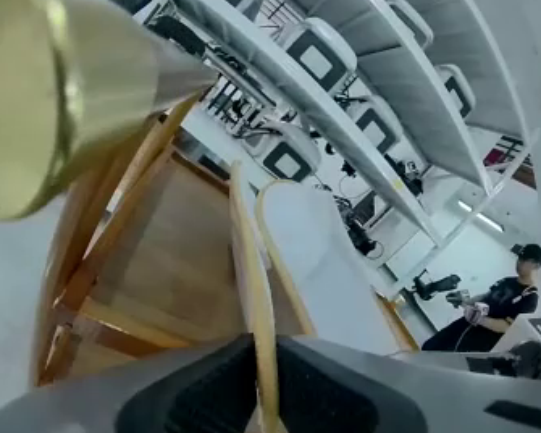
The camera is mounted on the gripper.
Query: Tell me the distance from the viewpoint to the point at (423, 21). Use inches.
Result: Depth: 33.9 in.
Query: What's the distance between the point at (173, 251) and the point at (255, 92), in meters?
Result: I get 2.682 m.
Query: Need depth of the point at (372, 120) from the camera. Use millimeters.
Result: Looks like 1074 mm.
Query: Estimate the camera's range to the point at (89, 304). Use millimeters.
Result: That's 108 mm.
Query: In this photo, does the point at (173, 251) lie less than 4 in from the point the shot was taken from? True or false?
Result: false
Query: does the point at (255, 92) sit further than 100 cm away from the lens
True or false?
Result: true
